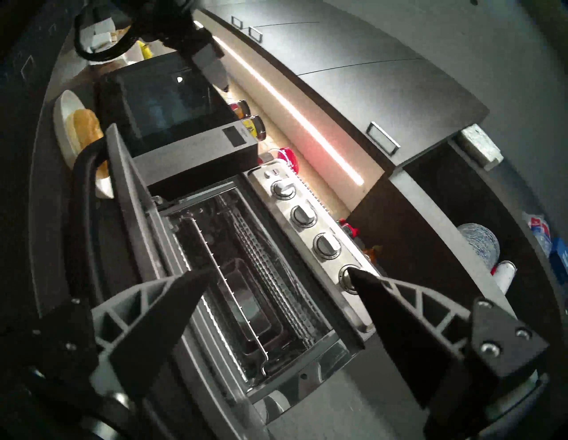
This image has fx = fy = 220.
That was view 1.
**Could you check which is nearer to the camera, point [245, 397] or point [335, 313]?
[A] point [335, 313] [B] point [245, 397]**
[B]

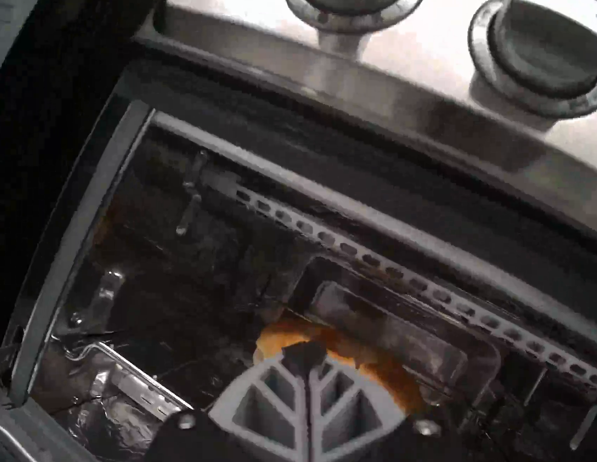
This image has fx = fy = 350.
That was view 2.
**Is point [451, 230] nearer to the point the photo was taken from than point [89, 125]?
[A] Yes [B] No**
[A]

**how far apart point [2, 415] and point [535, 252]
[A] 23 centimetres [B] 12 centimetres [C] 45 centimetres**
[A]

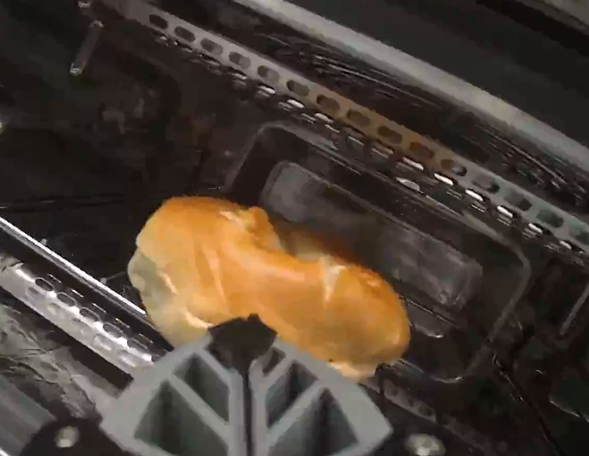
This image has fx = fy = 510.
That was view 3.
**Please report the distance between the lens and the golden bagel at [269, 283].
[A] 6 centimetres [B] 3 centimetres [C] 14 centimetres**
[C]

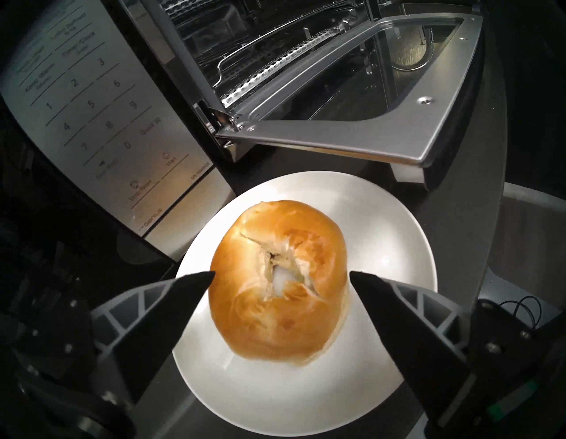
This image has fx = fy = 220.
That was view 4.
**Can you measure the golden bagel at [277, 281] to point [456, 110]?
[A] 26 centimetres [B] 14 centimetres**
[B]

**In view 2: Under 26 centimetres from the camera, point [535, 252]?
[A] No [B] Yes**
[B]

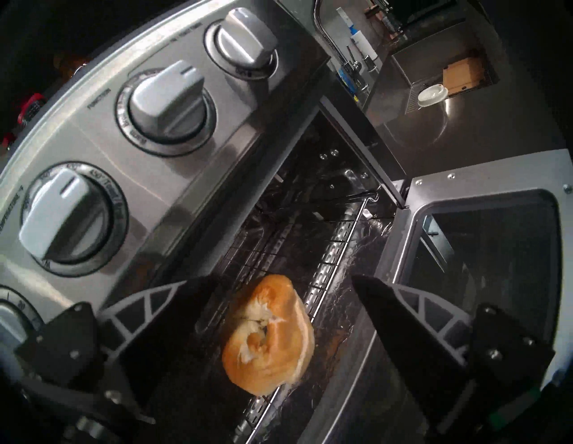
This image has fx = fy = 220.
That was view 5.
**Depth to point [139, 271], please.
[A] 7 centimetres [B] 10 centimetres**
[B]

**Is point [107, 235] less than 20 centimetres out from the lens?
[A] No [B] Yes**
[B]

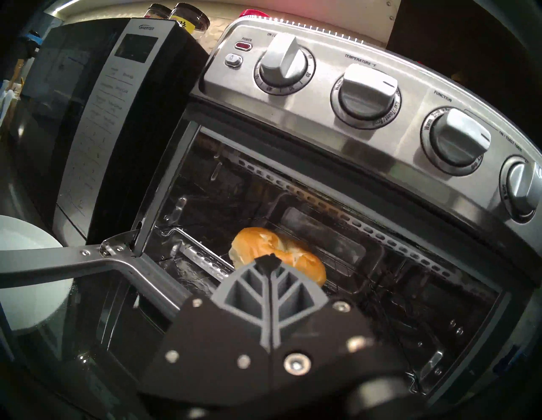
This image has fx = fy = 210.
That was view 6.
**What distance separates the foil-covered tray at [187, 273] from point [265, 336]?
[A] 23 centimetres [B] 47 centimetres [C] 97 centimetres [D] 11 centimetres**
[A]

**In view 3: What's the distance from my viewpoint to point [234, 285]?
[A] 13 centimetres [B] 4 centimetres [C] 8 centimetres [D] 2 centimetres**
[A]

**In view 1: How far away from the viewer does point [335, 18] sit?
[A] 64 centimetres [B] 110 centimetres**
[B]

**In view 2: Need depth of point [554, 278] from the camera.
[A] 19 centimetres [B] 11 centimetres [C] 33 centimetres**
[B]

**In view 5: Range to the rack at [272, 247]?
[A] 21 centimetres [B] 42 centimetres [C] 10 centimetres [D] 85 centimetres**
[B]

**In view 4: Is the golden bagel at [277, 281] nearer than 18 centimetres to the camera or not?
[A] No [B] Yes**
[B]

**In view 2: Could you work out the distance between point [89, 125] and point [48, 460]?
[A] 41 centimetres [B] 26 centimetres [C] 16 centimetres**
[C]

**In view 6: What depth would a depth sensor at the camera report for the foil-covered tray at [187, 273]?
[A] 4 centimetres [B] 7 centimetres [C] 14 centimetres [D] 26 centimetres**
[D]

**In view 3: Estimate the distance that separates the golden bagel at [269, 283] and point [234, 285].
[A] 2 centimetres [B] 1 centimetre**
[B]

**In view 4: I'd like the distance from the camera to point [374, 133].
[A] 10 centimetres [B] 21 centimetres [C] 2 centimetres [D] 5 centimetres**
[A]

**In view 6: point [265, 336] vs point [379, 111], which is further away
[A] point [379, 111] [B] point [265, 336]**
[A]

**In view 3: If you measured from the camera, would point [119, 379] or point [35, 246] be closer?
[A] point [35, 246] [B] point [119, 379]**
[A]

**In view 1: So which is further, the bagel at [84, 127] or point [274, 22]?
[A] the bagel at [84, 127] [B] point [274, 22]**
[B]

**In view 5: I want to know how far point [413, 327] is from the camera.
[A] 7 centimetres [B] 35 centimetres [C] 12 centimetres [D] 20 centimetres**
[A]

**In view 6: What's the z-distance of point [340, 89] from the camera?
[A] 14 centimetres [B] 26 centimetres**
[A]

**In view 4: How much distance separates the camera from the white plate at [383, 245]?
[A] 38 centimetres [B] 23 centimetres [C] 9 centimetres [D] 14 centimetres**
[D]

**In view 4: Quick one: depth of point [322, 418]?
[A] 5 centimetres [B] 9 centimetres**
[B]

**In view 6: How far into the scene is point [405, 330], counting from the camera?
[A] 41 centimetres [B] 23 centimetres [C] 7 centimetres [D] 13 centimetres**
[B]

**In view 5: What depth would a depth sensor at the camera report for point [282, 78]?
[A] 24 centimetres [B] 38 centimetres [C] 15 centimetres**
[C]

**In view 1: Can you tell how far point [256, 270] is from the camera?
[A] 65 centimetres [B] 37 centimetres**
[B]

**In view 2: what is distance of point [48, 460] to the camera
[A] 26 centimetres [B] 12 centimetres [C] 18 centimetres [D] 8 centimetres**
[B]

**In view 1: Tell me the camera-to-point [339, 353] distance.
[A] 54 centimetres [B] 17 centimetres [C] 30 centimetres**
[C]

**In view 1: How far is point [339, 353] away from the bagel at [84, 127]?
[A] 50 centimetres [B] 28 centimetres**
[A]

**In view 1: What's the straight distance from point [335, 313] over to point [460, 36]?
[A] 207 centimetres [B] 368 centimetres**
[A]

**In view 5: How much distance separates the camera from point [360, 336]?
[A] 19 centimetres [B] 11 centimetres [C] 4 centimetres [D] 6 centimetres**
[A]

